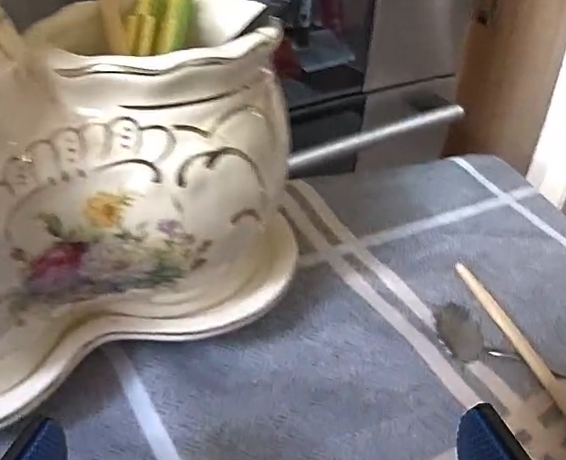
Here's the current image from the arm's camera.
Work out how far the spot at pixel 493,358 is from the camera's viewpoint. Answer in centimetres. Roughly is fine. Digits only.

21

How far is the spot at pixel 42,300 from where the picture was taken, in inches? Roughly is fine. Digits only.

6

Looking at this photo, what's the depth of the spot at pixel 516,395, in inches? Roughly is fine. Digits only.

8

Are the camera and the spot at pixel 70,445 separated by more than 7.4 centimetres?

yes

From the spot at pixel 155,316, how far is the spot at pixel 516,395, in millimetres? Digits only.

146

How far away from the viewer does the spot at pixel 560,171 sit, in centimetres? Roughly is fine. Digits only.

105

